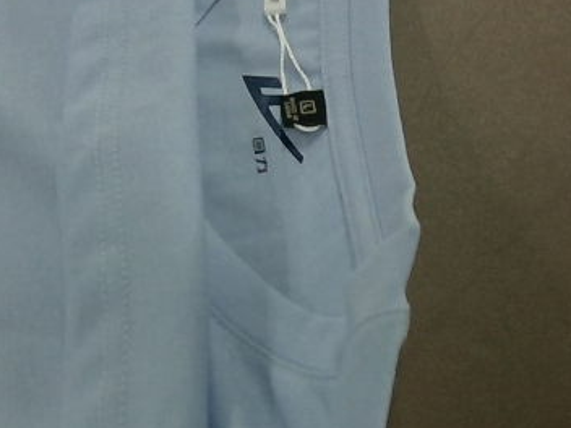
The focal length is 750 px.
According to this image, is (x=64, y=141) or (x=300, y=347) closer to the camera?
(x=300, y=347)

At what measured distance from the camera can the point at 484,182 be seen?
0.23 m

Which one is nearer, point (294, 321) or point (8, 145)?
point (294, 321)

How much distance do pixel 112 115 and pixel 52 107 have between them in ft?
0.08

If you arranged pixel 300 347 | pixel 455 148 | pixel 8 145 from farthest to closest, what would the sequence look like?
pixel 8 145
pixel 455 148
pixel 300 347

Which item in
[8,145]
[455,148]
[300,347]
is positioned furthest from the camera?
[8,145]

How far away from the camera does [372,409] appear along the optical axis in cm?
19.3

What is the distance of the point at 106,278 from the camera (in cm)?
22.6

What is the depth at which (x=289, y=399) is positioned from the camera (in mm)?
209

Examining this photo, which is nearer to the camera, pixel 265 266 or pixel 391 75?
pixel 265 266

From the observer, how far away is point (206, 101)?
0.26 meters

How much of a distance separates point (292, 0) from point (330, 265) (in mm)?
102

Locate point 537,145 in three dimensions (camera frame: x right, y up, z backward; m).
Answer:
(0.079, 0.022, -0.233)

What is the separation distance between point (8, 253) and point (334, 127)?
112 mm

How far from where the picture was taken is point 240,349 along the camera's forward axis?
0.715 feet

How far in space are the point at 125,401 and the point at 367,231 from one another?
0.09 metres

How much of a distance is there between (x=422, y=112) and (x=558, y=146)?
0.04m

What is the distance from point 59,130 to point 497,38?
15.1cm

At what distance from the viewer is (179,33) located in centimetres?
26.3

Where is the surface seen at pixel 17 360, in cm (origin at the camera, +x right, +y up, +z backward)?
(-8.0, -4.4, -22.6)

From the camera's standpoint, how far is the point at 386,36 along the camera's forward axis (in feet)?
0.84

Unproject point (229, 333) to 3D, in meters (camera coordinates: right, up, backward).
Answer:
(-0.016, -0.035, -0.220)

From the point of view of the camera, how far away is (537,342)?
0.682ft
